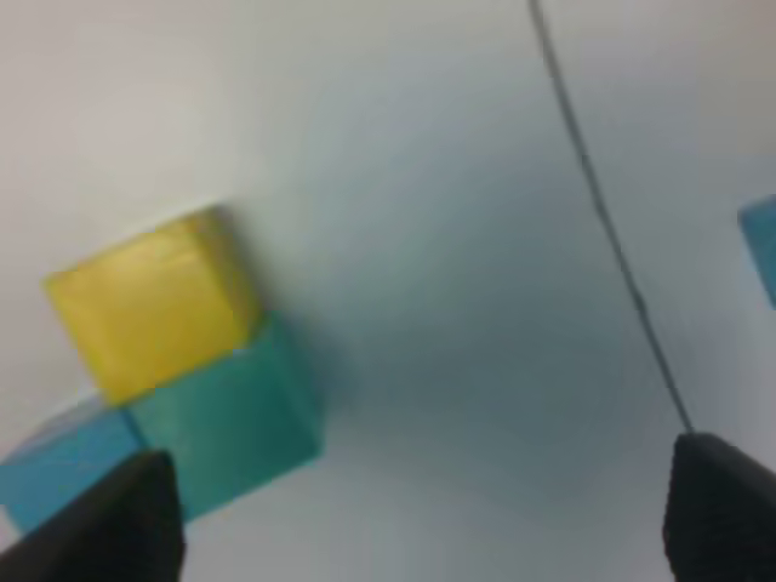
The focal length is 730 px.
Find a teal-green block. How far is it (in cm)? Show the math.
Pixel: (238, 421)
Edge pixels: (205, 367), (267, 481)
Span in the image = √((267 − 205)² + (481 − 367)²) = 130 px
Physical span ≈ 3.6 cm
Distance from the camera = focal length × physical span / span in the image = 730 × 3.6 / 130 = 20.2 cm
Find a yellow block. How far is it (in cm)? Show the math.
Pixel: (165, 302)
Edge pixels: (76, 344), (240, 267)
Span in the image = √((240 − 76)² + (344 − 267)²) = 181 px
Physical span ≈ 5.0 cm
Distance from the camera = focal length × physical span / span in the image = 730 × 5.0 / 181 = 20.2 cm
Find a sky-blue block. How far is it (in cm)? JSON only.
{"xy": [76, 448], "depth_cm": 19.6}
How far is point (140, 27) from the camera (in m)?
0.217
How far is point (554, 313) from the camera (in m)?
0.244
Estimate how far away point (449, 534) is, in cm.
25.3
